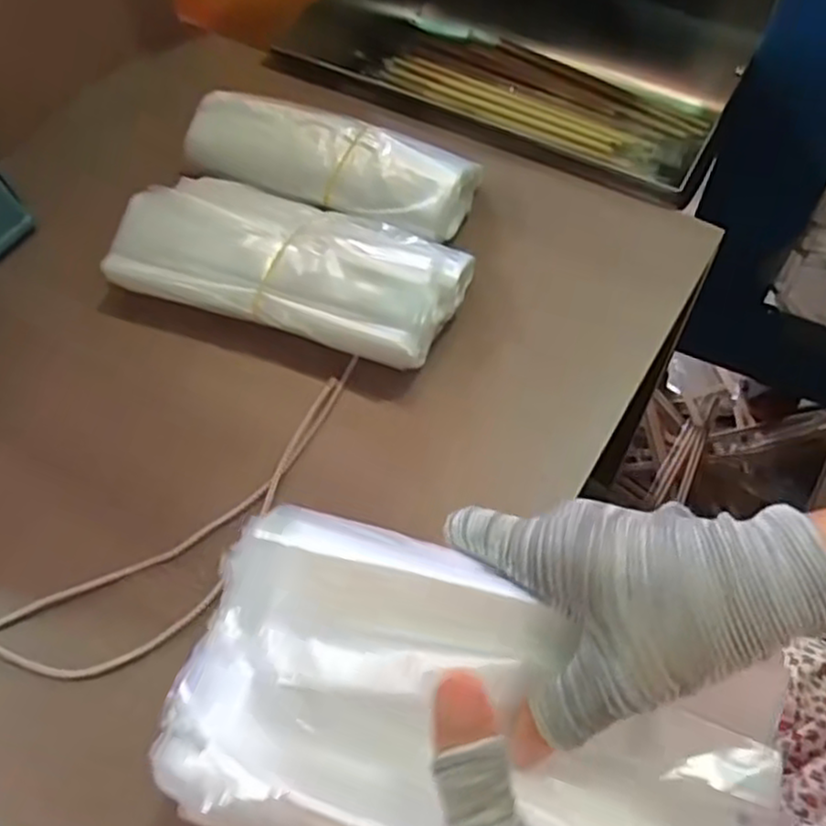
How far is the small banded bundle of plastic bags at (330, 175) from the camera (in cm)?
51.3
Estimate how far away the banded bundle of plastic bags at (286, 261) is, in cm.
47.5
